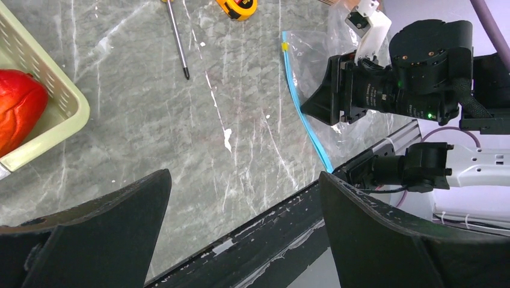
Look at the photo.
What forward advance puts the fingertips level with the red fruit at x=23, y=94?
0.072 meters
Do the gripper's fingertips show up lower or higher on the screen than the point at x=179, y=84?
Lower
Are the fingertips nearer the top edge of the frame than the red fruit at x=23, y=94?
No
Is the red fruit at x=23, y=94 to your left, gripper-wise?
Yes
